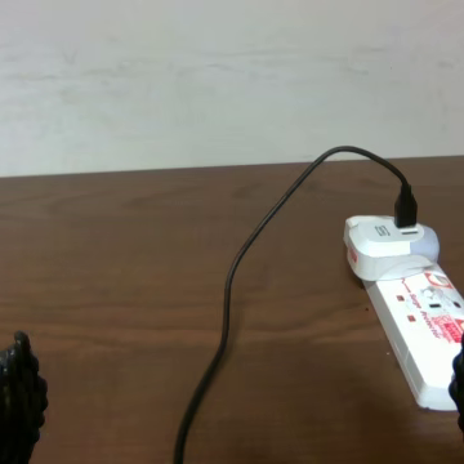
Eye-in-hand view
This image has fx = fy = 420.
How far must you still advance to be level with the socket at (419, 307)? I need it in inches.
The socket at (419, 307): 7.3 inches.
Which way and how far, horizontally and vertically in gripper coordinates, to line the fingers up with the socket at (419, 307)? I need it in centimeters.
The gripper should go 13.0 centimeters right and 10.8 centimeters down.
